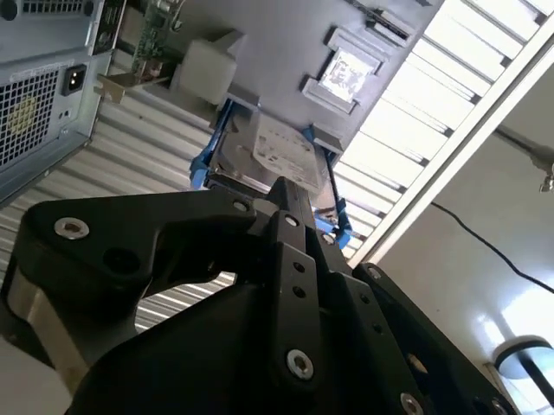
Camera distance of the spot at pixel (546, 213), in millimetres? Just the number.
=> 1347
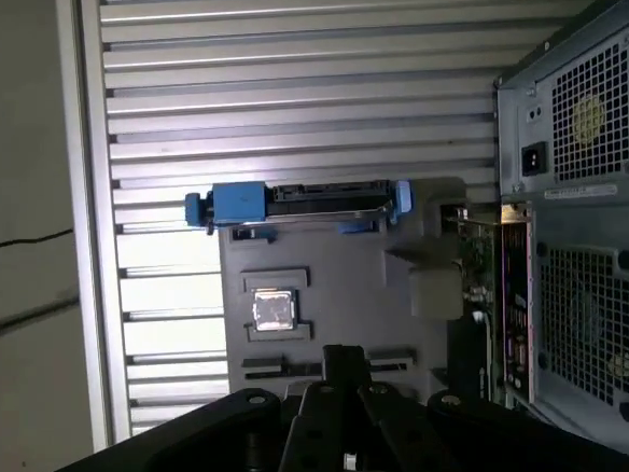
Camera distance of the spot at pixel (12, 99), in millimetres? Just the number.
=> 1161
